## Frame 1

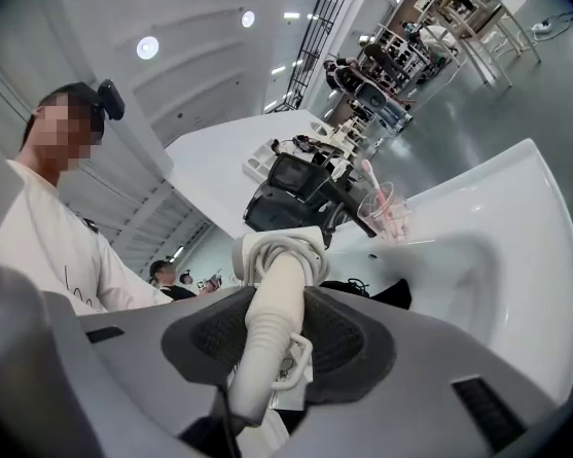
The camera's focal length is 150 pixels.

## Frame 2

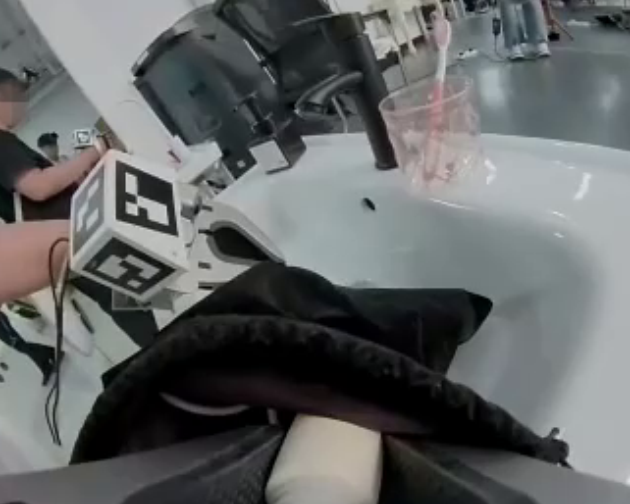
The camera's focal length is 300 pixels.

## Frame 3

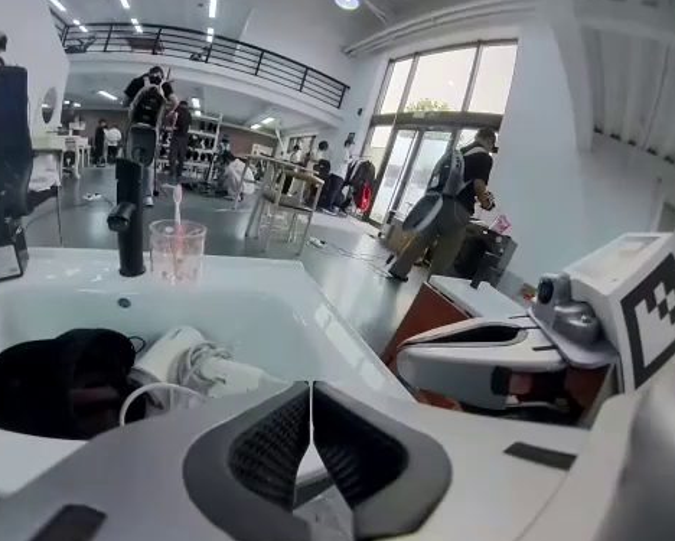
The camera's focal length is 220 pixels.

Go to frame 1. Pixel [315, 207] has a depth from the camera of 5.3 ft.
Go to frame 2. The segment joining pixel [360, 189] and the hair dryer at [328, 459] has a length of 1.1 ft.
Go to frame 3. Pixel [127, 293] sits 0.8 ft from the camera.
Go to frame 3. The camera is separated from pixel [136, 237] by 0.8 ft.
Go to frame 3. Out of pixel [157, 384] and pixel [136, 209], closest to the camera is pixel [157, 384].
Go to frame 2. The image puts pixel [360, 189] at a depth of 1.2 ft.
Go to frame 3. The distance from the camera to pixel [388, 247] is 11.6 ft.
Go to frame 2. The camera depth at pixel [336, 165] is 1.4 ft.
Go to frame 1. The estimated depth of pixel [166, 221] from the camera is 10.2 ft.
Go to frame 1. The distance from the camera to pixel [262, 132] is 10.7 ft.
